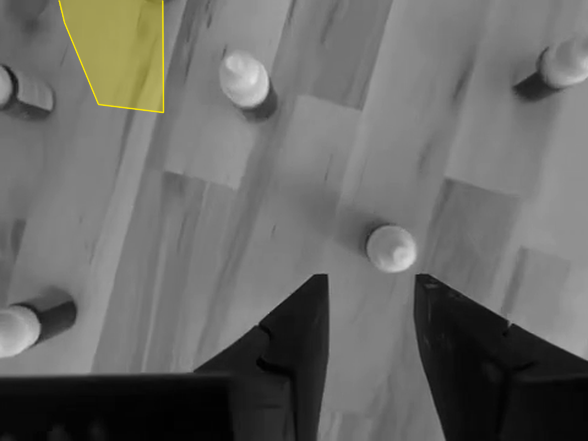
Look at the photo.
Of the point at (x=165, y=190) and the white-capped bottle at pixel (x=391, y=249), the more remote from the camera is the point at (x=165, y=190).
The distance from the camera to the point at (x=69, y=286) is 18.8 cm.
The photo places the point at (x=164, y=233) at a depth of 18.5 cm.
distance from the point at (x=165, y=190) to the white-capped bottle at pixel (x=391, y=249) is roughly 10.4 cm
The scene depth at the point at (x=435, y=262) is 17.6 cm.
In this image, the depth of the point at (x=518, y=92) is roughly 17.0 cm.
